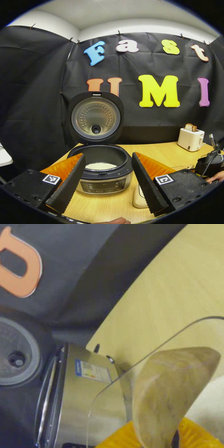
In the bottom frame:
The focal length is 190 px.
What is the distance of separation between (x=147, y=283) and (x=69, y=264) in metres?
0.310

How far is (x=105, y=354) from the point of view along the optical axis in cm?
63.4

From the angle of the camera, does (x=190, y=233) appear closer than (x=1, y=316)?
No

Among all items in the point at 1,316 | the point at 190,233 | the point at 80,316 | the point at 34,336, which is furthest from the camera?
the point at 80,316

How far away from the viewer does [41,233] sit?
0.578m

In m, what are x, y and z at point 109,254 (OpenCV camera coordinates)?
(-0.025, -0.329, 0.623)

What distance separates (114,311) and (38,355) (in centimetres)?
42.8

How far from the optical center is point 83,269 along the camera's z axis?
2.213 feet

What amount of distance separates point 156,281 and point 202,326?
294 millimetres

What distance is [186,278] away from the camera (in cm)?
40.9

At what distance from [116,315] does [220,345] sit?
49.8 centimetres

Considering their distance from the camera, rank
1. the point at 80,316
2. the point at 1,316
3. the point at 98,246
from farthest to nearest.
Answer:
the point at 80,316
the point at 98,246
the point at 1,316

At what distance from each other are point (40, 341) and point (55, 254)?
1.480 ft

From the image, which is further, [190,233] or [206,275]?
[190,233]

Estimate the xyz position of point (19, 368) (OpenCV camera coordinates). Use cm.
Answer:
(-22.4, 8.1, 40.8)

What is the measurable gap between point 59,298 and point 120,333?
1.195ft

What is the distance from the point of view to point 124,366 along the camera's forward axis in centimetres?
48.6

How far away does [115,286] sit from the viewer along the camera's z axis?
737mm

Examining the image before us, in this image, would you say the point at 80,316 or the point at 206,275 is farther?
the point at 80,316

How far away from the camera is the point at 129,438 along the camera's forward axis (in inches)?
3.89

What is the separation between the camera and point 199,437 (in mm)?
89

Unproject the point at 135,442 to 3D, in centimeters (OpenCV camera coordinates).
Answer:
(1.0, 6.9, 9.3)

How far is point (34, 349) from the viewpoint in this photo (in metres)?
0.375
